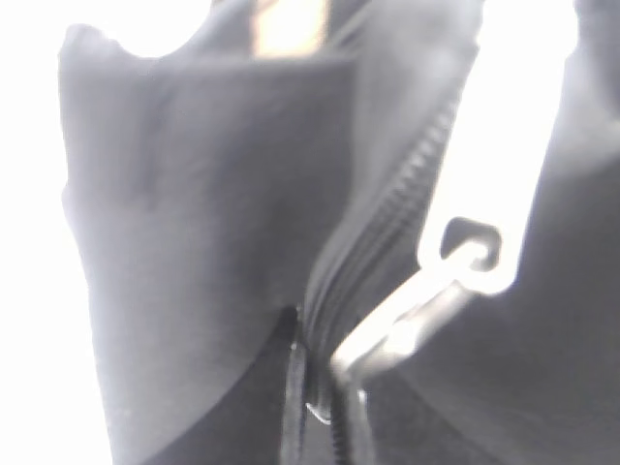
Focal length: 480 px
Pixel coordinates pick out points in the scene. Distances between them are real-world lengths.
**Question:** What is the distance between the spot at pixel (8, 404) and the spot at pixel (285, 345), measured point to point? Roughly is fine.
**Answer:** Just about 14 cm.

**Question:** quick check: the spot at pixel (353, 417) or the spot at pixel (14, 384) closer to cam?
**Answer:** The spot at pixel (353, 417) is closest.

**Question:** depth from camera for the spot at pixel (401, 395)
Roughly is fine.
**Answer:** Estimated at 8 cm.

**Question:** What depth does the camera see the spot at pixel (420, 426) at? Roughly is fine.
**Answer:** Around 7 cm.

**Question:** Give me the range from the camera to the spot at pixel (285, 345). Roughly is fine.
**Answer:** Around 10 cm.

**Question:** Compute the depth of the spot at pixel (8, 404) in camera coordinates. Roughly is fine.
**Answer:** Maybe 18 cm.

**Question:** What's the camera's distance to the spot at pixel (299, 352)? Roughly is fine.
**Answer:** Roughly 10 cm from the viewpoint.

